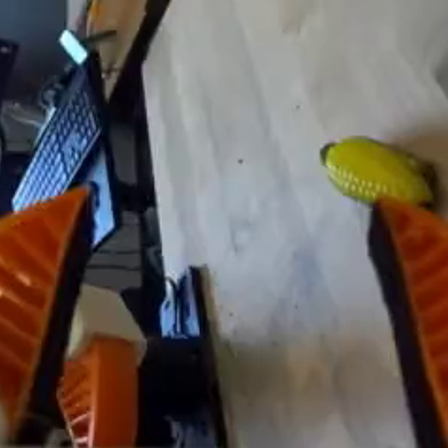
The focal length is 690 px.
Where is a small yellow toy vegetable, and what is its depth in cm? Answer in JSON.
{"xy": [377, 172], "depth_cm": 38.9}
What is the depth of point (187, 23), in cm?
89.9
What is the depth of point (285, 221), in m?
0.526
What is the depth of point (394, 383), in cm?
37.2
